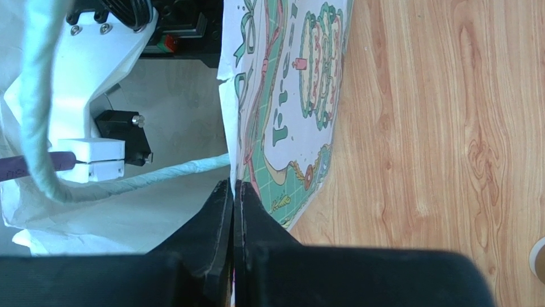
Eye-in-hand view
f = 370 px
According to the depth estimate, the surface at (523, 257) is 18 in from the camera.
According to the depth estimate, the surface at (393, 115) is 17 in from the camera.
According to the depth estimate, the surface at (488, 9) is 16 in from the camera.
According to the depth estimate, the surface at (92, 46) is 6 in from the camera.
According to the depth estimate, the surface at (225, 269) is 3 in from the camera.
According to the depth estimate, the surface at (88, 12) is 6 in from the camera.
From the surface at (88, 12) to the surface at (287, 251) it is 7 in.
